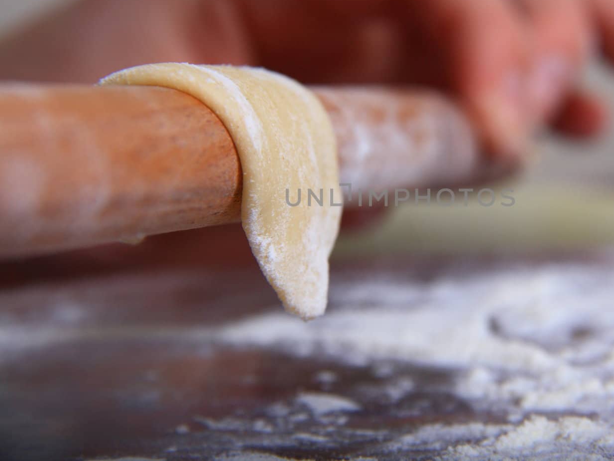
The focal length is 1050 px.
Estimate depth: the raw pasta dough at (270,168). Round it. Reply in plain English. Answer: From where the picture was taken, the raw pasta dough at (270,168) is about 22 cm away.
